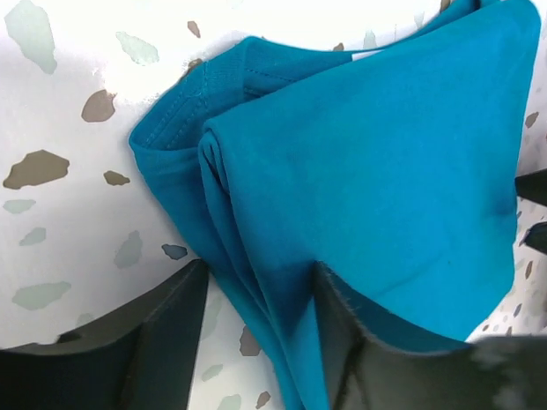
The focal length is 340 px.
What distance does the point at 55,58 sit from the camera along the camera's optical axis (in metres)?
0.11

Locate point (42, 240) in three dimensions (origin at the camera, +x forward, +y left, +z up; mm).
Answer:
(118, 80, -12)

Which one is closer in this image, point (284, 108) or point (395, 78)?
point (284, 108)

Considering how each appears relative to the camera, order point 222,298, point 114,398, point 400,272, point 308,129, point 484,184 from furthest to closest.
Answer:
point 484,184 > point 400,272 > point 222,298 > point 308,129 > point 114,398

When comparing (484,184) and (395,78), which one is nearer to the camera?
(395,78)

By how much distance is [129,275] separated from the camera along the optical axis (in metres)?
0.14

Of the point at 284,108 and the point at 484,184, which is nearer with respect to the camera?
the point at 284,108

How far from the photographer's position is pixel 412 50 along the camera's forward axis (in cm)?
15.5

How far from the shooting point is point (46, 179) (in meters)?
0.12

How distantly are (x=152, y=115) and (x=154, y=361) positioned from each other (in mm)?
84

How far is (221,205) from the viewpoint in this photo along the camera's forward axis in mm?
126

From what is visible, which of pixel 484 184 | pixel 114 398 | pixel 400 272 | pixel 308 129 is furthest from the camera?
pixel 484 184

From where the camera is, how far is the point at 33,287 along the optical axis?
120 millimetres

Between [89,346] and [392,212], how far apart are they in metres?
0.15

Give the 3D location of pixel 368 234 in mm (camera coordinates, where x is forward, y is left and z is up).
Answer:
(166, -46, -14)

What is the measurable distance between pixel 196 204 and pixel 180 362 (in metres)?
0.06

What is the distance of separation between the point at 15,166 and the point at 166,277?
0.218 feet

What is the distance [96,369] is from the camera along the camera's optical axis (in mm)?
54

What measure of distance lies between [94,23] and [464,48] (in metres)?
0.16

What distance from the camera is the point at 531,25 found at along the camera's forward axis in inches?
7.22

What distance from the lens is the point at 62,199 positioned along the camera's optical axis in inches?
4.67

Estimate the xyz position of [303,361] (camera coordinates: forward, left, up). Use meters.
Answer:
(0.150, -0.013, -0.069)
